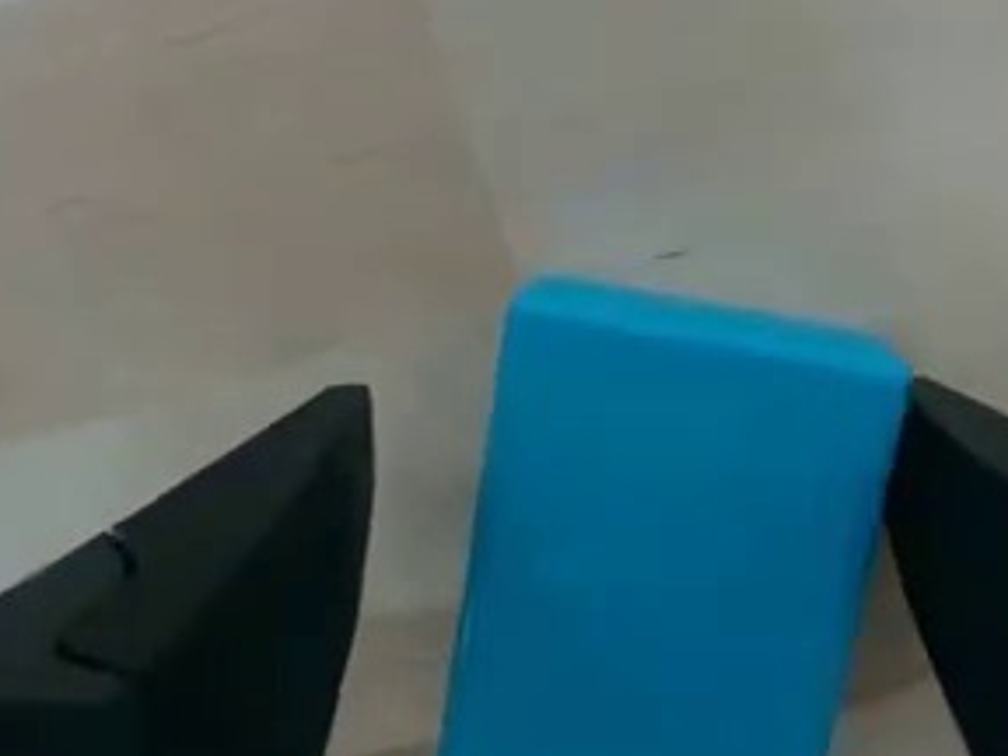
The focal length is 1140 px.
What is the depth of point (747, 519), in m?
0.099
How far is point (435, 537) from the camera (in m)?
0.125
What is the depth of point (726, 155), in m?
0.114
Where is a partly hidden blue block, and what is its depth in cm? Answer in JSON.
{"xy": [663, 547], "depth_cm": 10.0}
